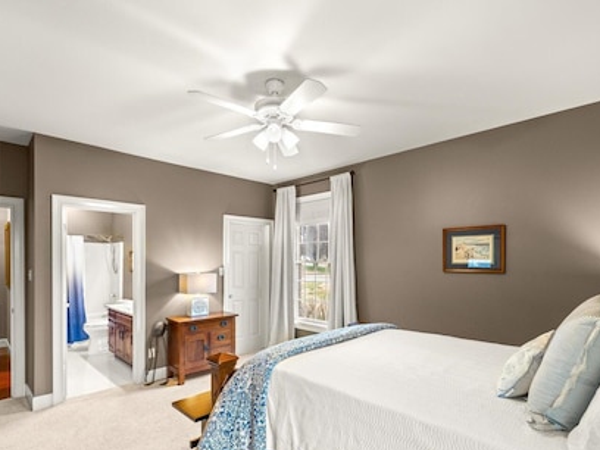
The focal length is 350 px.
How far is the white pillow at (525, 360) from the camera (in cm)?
158.1
